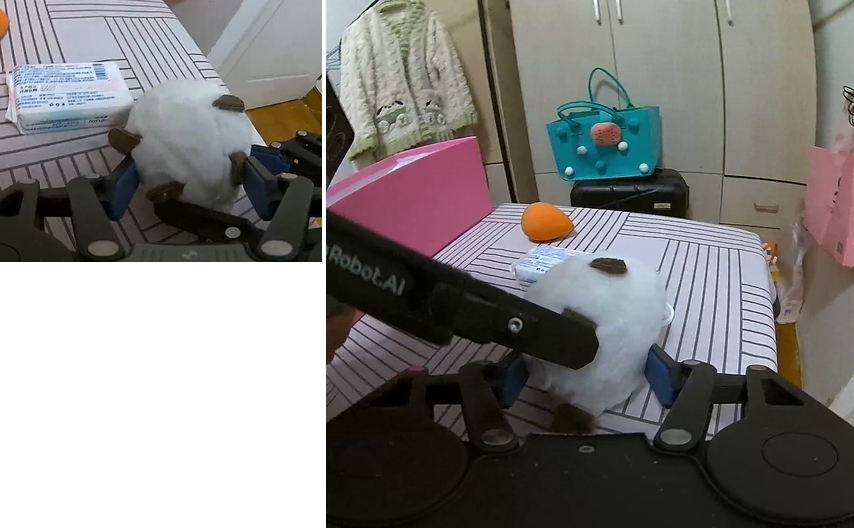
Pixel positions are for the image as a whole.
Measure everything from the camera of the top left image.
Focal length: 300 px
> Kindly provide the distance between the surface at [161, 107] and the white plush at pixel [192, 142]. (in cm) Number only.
2.7
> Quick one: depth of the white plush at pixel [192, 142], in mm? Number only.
143
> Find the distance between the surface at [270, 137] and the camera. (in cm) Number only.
129.0
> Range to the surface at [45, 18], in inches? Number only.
9.3
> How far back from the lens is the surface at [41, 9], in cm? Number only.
24.0
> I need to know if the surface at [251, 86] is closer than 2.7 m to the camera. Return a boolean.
True
